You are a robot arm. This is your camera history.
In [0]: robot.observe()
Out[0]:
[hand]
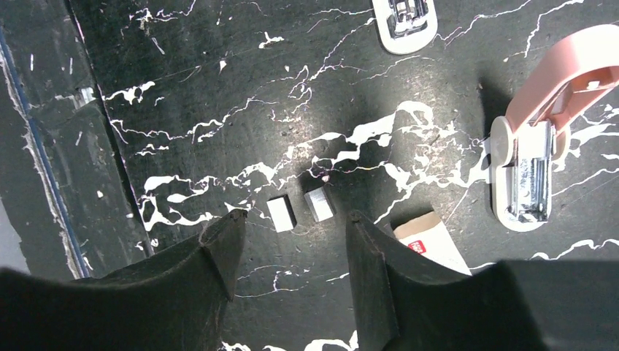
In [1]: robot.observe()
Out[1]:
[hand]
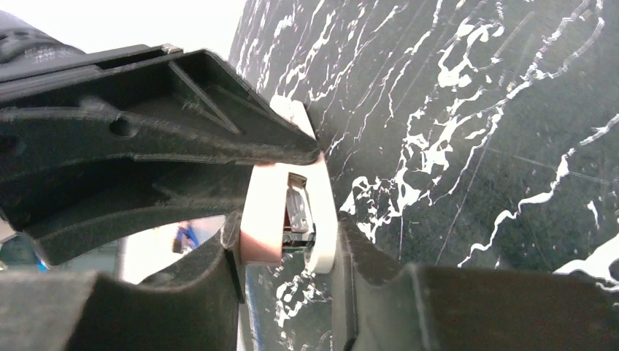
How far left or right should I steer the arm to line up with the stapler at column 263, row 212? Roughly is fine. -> left 1 cm
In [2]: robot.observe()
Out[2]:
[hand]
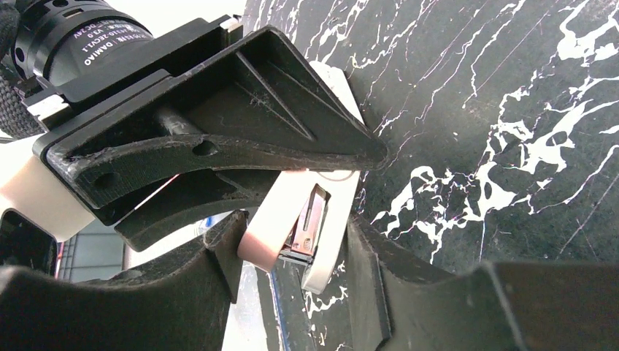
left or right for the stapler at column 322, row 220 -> right
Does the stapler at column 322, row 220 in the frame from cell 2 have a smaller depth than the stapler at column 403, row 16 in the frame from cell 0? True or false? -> true
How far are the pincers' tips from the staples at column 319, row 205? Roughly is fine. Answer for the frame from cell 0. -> 6 cm
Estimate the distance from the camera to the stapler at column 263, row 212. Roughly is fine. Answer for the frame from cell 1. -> 12 cm
